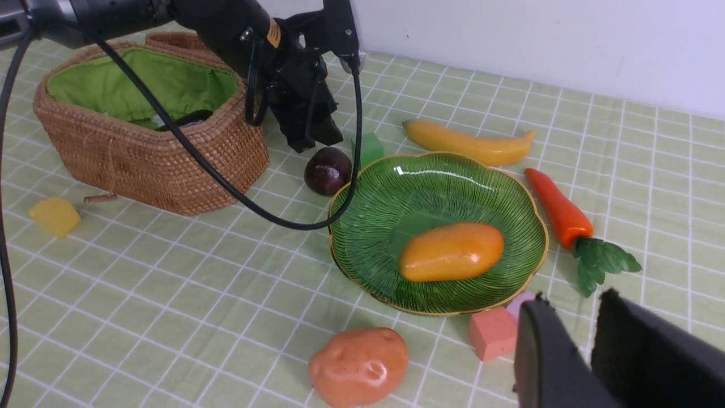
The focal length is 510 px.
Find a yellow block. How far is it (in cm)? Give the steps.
Pixel: (54, 215)
Edge pixels: (41, 228), (70, 202)
Span in the image = √((70 − 41)² + (228 − 202)²) = 39 px
True span ≈ 4.6 cm
Depth = focal length × true span ÷ span in the image = 510 × 4.6 ÷ 39 = 60.2 cm
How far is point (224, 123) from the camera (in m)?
0.581
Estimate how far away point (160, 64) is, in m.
0.707
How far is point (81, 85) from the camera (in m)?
0.662
